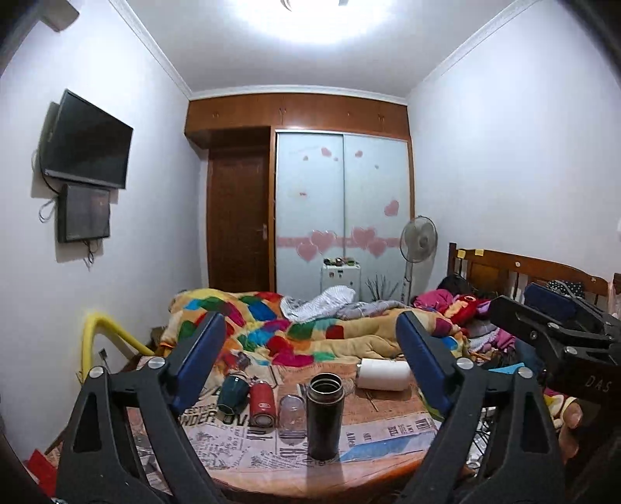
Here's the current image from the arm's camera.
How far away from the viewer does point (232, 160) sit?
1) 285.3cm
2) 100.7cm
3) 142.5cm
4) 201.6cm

1) 285.3cm

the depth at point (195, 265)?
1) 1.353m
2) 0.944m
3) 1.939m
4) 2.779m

4) 2.779m

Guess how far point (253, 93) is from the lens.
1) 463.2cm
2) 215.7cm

2) 215.7cm

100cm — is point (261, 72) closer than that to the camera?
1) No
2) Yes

1) No

